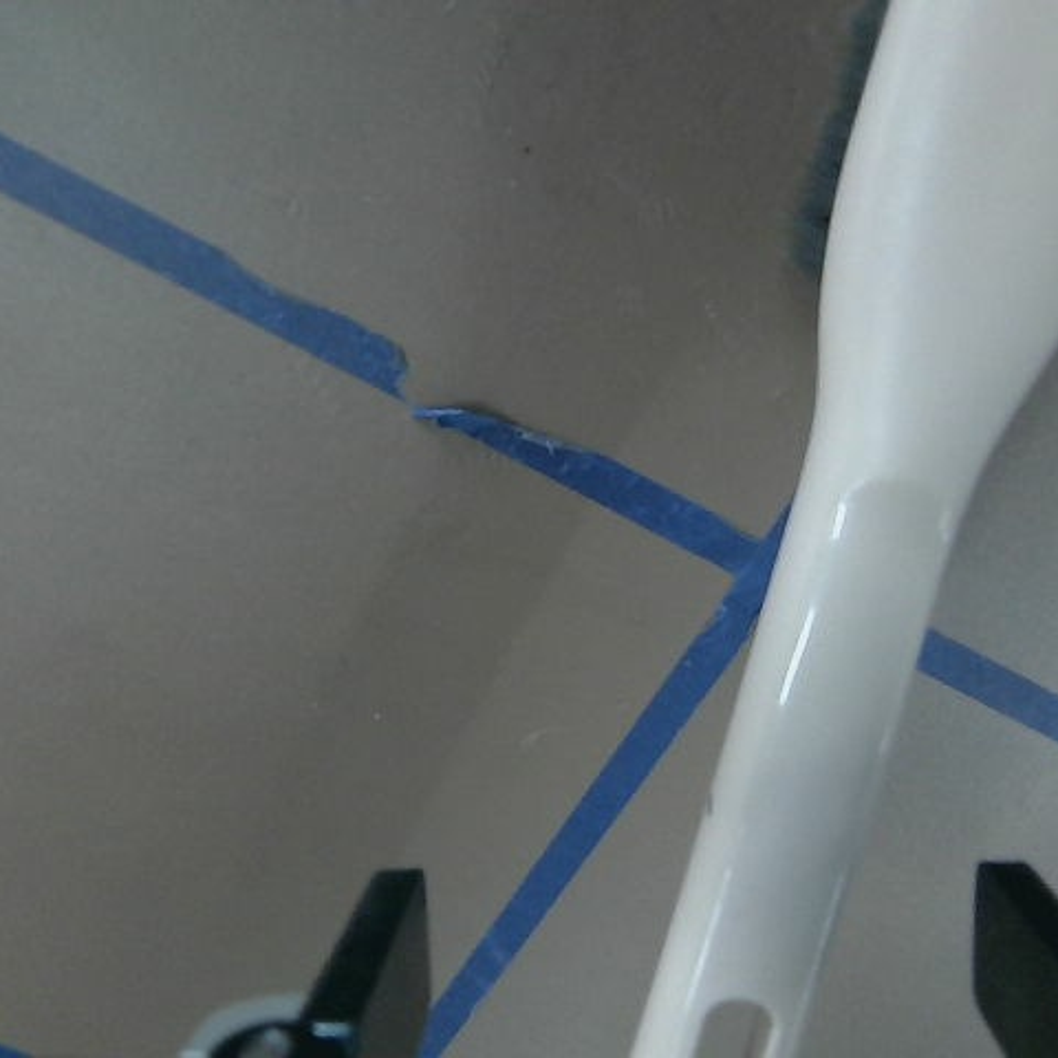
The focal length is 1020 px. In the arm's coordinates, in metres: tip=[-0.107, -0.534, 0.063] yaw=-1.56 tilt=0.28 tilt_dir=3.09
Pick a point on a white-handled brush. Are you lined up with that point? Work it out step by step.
White-handled brush: pixel (1017, 115)
Where the gripper would land: (697, 900)
Error right in the picture: about 0.039 m
Error up in the picture: about 0.114 m
Picture right, in the arm's axes = (cos(yaw), sin(yaw)) = (cos(-1.56), sin(-1.56)) = (0.011, -1.000)
Picture up, in the arm's axes = (-sin(yaw), cos(yaw)) = (1.000, 0.011)
Move = error right * picture right + error up * picture up = 0.039 * (0.011, -1.000) + 0.114 * (1.000, 0.011) = (0.114, -0.038) m
New position = tip + move = (-0.107, -0.534) + (0.114, -0.038) = (0.007, -0.572) m
Length of the move = sqrt(0.114^2 + (-0.038)^2) = 0.120 m
Lined up (within 0.02 m)? 0.120 >= 0.02, so no
